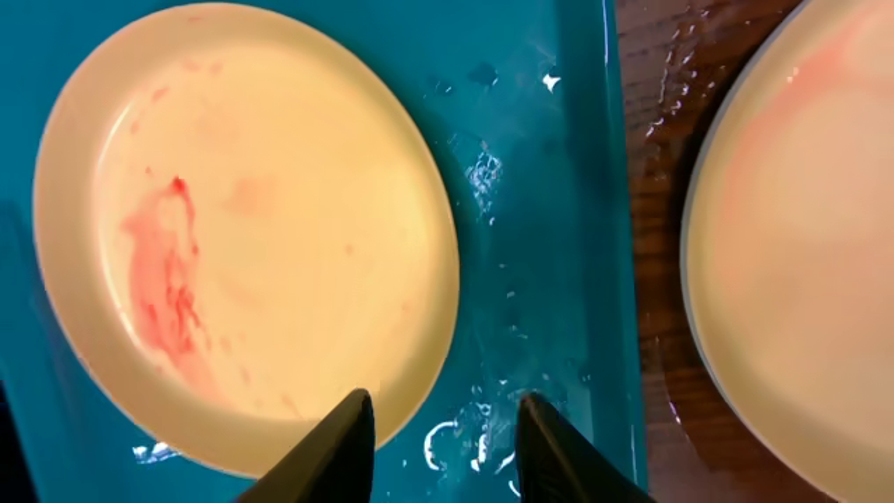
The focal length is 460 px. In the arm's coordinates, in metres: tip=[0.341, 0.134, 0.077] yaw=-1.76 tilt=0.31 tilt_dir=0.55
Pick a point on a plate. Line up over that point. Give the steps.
Plate: pixel (245, 224)
Spot straight below the gripper: (489, 297)
Offset right in the image ≈ -0.102 m
Offset up in the image ≈ 0.024 m
Image right, in the arm's axes = (cos(yaw), sin(yaw)) = (cos(-1.76), sin(-1.76)) = (-0.188, -0.982)
Image up, in the arm's axes = (-sin(yaw), cos(yaw)) = (0.982, -0.188)
Move = offset right × image right + offset up × image up = -0.102 × (-0.188, -0.982) + 0.024 × (0.982, -0.188) = (0.043, 0.096) m
Target = tip + move = (0.341, 0.134) + (0.043, 0.096) = (0.384, 0.230) m
Distance to move = √(0.043² + 0.096²) = 0.105 m
Lined up before the move (within 0.02 m)? 0.105 ≥ 0.02, so no
